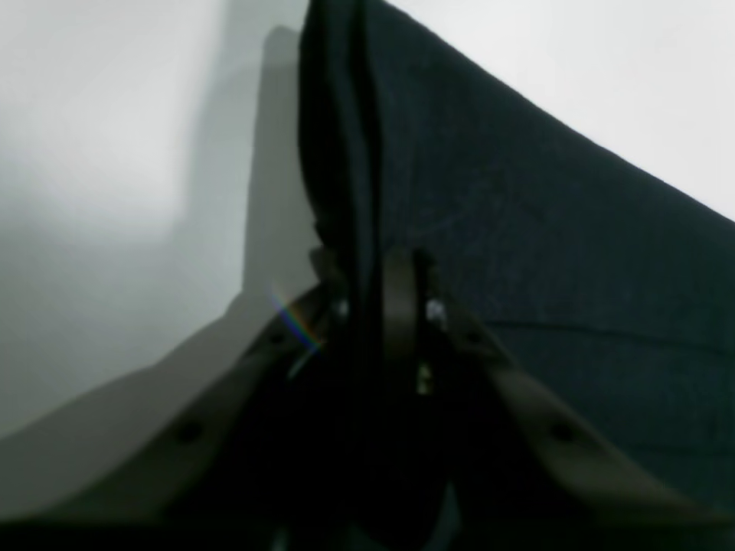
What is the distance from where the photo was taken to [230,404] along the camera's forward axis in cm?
6.8

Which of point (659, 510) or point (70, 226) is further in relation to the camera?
point (70, 226)

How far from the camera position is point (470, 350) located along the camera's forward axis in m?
0.08

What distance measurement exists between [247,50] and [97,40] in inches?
1.50

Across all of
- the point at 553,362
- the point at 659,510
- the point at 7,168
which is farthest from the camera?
the point at 553,362

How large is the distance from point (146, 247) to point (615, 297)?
0.516 feet

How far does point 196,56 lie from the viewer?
0.12 m

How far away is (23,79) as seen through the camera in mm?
105

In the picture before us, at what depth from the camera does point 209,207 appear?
0.12m

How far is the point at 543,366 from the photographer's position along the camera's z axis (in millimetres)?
141

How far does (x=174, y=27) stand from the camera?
0.12m

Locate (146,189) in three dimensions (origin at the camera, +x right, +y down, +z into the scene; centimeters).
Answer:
(-5.8, -2.3, 11.0)

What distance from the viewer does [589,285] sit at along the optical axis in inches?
5.90

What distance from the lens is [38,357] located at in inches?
3.98

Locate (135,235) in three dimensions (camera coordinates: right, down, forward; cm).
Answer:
(-6.0, -1.0, 10.8)

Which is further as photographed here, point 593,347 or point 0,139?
point 593,347

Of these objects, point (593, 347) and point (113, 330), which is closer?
point (113, 330)

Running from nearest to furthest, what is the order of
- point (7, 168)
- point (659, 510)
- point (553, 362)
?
point (659, 510)
point (7, 168)
point (553, 362)

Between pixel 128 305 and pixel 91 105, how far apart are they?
0.05m

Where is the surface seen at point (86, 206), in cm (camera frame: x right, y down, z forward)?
(-7.0, -1.7, 10.6)

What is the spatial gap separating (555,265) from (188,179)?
0.12 m

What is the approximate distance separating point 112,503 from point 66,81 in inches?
4.18
